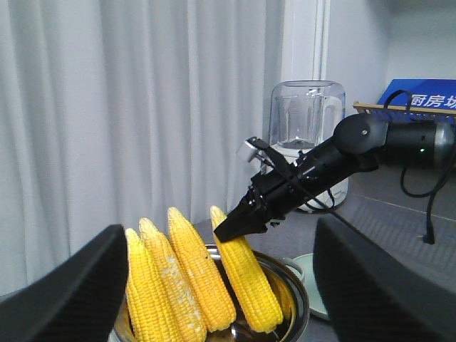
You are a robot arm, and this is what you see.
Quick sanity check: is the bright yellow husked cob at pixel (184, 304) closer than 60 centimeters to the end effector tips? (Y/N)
Y

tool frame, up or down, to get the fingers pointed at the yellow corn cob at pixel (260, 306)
Down

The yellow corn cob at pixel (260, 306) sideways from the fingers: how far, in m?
0.057 meters to the right

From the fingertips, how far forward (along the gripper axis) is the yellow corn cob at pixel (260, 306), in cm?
Approximately 24.9 centimeters

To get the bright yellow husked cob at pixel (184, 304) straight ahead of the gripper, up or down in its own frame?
Down

